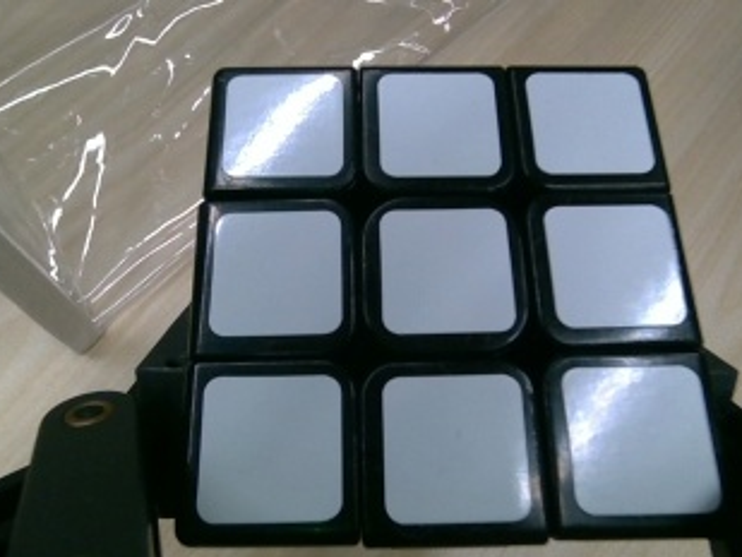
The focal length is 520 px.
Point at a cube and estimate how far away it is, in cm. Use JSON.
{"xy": [450, 428], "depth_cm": 6.0}
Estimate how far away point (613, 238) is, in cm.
6.8
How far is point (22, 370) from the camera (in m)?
0.166
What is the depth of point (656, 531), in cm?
5.9
